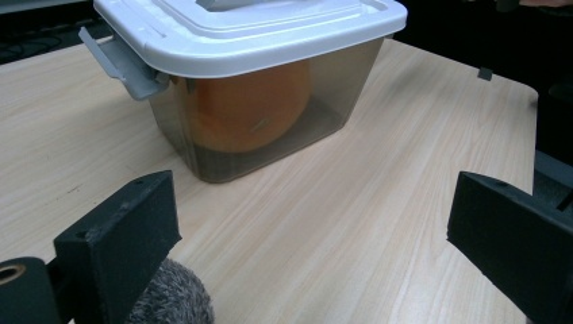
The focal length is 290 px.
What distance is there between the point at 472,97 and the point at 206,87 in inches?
16.48

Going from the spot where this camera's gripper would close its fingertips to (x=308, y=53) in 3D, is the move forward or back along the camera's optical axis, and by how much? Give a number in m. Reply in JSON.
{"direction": "forward", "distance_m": 0.087}

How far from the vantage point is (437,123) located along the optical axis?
1.243 ft

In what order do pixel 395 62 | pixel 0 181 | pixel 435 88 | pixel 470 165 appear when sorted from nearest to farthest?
pixel 0 181 → pixel 470 165 → pixel 435 88 → pixel 395 62

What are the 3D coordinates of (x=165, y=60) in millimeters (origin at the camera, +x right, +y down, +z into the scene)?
(-68, -57, 164)

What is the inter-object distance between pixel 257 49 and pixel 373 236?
0.175 meters

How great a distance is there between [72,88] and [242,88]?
273 millimetres

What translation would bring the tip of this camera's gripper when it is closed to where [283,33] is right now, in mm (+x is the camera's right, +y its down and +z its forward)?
(-12, -93, 80)

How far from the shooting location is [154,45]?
16.6 centimetres

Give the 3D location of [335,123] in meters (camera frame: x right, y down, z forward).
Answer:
(0.055, -0.043, 0.326)

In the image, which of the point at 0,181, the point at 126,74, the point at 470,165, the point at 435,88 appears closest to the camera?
the point at 126,74

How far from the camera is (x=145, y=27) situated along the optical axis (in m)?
0.181

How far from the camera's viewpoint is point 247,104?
0.219 meters

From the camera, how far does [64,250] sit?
0.056 m

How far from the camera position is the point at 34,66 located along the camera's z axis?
375mm

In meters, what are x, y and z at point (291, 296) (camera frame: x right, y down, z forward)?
(0.003, 0.094, 0.204)

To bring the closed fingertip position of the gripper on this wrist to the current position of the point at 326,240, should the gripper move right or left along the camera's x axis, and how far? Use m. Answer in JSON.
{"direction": "right", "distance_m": 0.023}

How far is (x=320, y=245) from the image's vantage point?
0.236 meters

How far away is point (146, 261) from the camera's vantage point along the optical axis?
7.3 centimetres

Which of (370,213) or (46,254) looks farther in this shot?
(370,213)

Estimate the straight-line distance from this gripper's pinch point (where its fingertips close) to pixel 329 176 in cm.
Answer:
18.2

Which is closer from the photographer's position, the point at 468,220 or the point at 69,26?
the point at 468,220

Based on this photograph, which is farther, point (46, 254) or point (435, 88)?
point (435, 88)

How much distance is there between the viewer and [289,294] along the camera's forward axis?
205 mm

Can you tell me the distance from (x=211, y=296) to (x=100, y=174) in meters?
0.155

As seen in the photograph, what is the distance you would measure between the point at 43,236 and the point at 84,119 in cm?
14.5

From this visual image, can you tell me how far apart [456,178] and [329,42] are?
20.7cm
